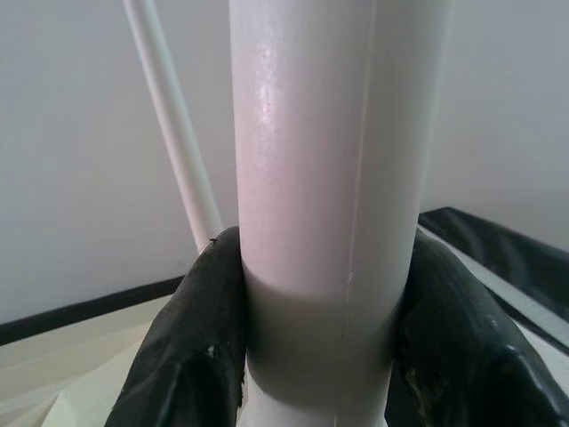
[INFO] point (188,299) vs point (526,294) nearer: point (188,299)
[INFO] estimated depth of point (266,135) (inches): 2.4
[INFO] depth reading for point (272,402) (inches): 3.0
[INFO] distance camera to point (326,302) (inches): 2.5
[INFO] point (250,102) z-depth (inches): 2.5
